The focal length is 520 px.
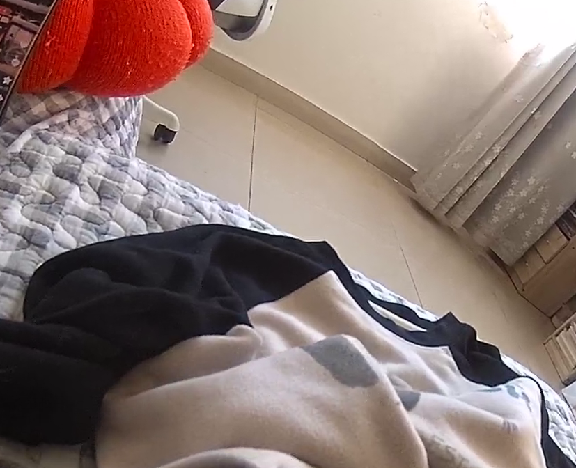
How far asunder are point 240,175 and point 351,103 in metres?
1.00

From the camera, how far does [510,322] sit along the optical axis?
1997 millimetres

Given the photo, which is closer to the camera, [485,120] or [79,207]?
[79,207]

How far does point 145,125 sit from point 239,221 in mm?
1100

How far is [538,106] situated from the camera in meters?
2.02

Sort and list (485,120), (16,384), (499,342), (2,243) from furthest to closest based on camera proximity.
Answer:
(485,120) > (499,342) > (2,243) > (16,384)

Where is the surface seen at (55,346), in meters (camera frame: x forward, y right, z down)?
(0.174, -0.085, 0.038)

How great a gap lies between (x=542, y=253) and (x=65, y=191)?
8.132ft

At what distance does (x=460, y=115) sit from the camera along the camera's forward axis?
2.33 m

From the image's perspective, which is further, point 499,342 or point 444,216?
point 444,216

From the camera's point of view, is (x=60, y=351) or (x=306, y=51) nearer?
(x=60, y=351)

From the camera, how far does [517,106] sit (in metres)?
2.02

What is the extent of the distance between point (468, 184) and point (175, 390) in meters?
2.22

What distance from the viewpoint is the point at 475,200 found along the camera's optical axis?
2.25 m

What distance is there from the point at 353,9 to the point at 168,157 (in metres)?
1.23

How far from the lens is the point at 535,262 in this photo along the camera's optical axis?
2.38 meters

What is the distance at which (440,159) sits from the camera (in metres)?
2.28

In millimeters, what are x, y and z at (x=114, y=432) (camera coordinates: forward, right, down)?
(182, -67, 74)

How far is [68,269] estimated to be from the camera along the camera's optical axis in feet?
0.77

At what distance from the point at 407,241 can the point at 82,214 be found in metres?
1.70

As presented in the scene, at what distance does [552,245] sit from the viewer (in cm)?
232.1

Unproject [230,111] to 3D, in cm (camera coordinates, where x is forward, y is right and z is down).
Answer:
(189.0, -20.6, -46.1)

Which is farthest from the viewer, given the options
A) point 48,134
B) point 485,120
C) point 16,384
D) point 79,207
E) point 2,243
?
point 485,120
